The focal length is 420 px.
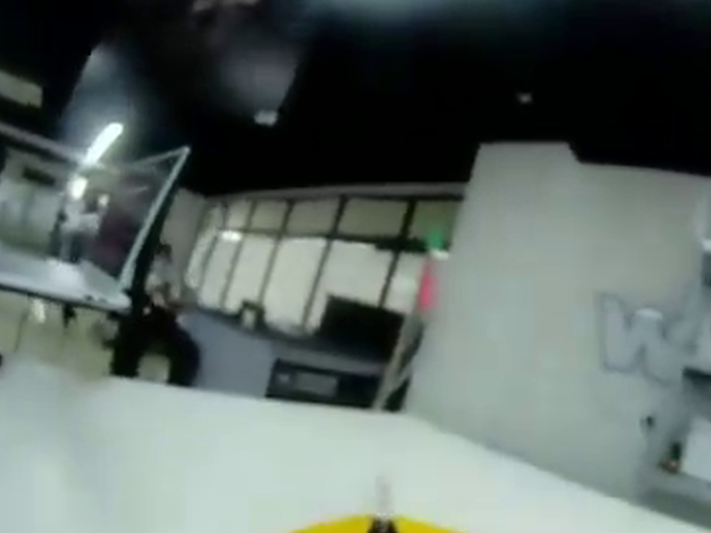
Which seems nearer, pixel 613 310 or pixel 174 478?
pixel 174 478

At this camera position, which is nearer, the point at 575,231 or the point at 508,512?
the point at 508,512

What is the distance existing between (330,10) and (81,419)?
65.4cm

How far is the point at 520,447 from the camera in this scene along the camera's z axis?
86.60 inches

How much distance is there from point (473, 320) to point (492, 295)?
0.218 m

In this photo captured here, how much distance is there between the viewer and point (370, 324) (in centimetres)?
329.6

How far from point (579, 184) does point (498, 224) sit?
650 millimetres

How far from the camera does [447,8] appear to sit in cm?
215.3

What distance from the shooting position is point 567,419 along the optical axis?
207.0cm

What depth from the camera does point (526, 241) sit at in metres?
2.641

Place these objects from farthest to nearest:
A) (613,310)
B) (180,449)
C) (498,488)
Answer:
(613,310) > (498,488) > (180,449)

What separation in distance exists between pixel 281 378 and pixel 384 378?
0.878 metres

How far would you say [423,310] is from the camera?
2987 mm

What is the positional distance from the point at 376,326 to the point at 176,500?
9.738 ft

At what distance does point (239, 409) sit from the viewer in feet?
2.303

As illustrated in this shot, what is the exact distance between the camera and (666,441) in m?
1.521

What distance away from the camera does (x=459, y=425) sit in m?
2.515

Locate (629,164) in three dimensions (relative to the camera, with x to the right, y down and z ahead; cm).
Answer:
(178.6, -73.7, 230.0)

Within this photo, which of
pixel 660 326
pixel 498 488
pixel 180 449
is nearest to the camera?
pixel 180 449

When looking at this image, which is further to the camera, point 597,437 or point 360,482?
point 597,437

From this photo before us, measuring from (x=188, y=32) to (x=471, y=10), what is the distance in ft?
6.782

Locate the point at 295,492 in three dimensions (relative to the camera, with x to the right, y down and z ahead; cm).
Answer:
(-7.1, 25.4, 42.3)

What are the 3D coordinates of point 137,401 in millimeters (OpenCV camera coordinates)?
(-329, 192, 542)
